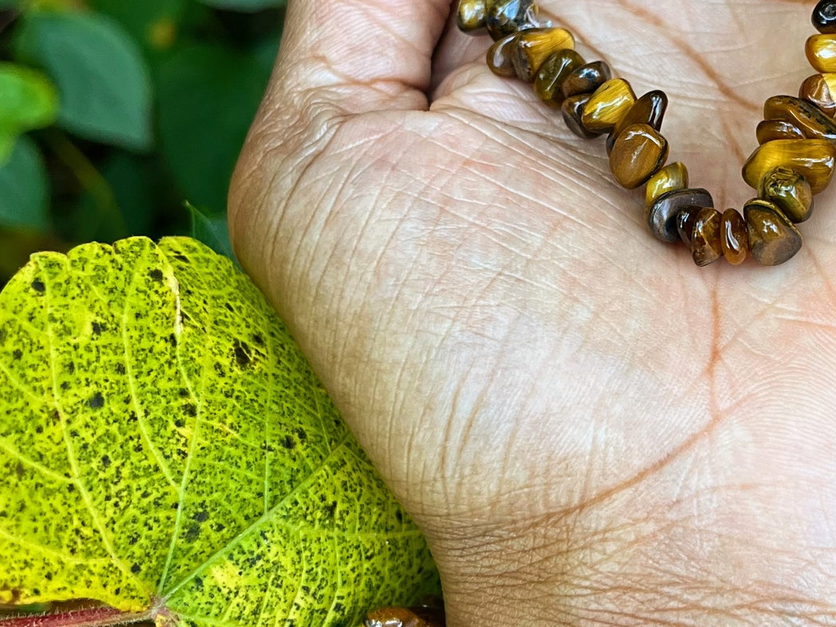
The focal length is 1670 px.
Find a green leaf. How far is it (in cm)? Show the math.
Location: (93, 75)
Edges: (43, 15), (148, 148)
Size in the image = sqrt((148 - 43)**2 + (148 - 15)**2) = 169 px
Physical size ~ 2.6 cm
Distance = focal length * physical size / size in the image = 1670 * 2.6 / 169 = 25.7 cm
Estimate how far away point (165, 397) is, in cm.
19.6
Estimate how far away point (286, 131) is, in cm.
22.9
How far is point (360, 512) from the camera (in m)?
0.21
